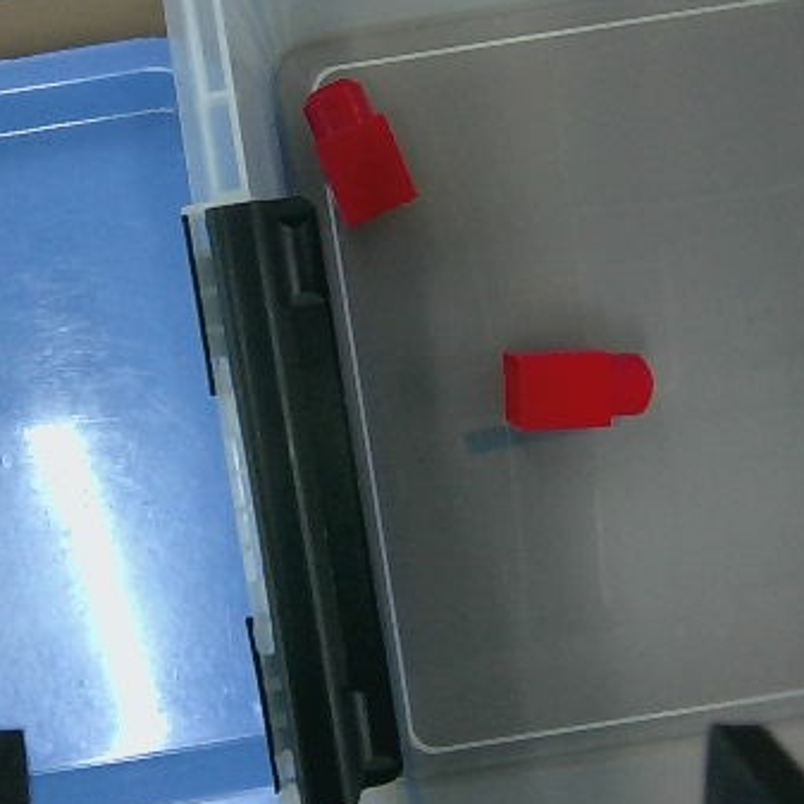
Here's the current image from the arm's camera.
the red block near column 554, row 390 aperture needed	32 mm
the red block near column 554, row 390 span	61 mm
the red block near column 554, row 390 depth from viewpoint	458 mm
